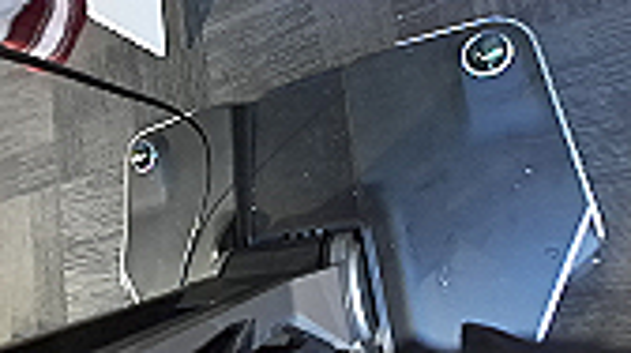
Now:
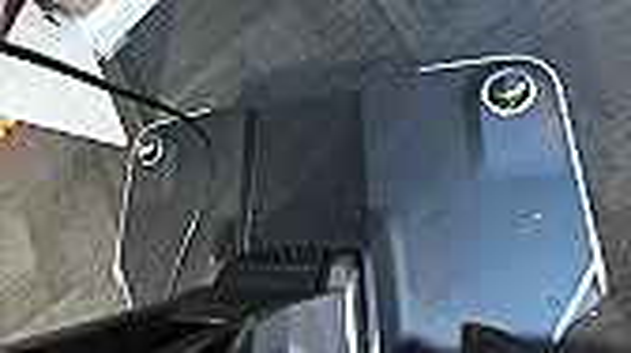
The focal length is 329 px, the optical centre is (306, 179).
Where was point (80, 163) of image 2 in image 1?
[115, 57]
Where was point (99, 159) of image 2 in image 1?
[134, 59]
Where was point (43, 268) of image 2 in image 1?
[60, 146]
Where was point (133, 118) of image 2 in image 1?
[177, 28]
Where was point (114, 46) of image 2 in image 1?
out of view
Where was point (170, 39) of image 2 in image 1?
out of view
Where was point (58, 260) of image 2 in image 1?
[75, 144]
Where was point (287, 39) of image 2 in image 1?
out of view
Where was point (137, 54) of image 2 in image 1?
out of view
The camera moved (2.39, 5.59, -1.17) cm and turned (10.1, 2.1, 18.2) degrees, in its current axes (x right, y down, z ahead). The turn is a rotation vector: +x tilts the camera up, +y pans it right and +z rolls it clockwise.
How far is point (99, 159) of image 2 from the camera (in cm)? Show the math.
Match in image 1: (134, 59)
Lens distortion: small
With the camera's turn undone = (134, 59) rotated by (-10.1, -2.1, -18.2) degrees = (105, 178)
Disparity in y = 178 - 159 = 19 px
Pixels from centre = 178 - 179 = -1 px
Depth = (focal length * move down - pixels from centre * move ahead) / disparity = (329 * 5.59 - (-1) * (-1.17)) / 19 = (1839.11 - 1.17) / 19 = 1837.94 / 19 = 96.7 cm
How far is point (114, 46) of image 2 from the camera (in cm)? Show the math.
Match in image 1: out of view, so can't triangulate
Depth by eye ≈ 97.1 cm
